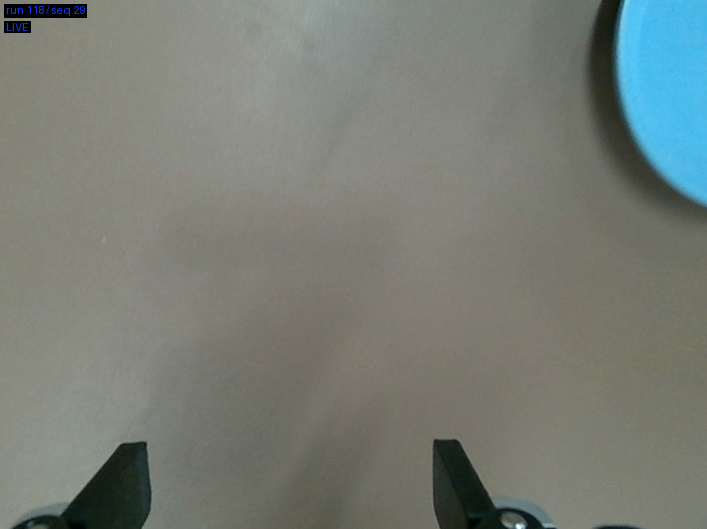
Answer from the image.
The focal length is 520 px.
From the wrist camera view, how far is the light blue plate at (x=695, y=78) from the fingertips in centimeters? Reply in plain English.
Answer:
32.2 cm from the fingertips.
